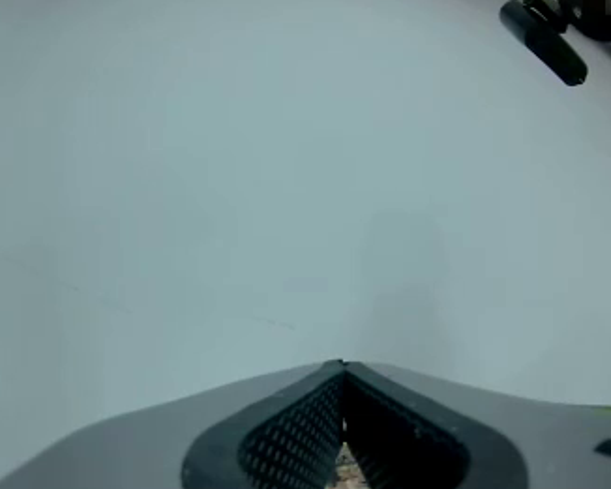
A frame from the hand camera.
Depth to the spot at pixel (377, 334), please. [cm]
62.4 cm
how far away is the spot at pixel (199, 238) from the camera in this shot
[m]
0.660 m
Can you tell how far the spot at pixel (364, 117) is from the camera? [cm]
73.1 cm
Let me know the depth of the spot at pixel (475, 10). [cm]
86.7 cm
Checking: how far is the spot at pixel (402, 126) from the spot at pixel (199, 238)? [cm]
61.8 cm
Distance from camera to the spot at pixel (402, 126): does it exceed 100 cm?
nope
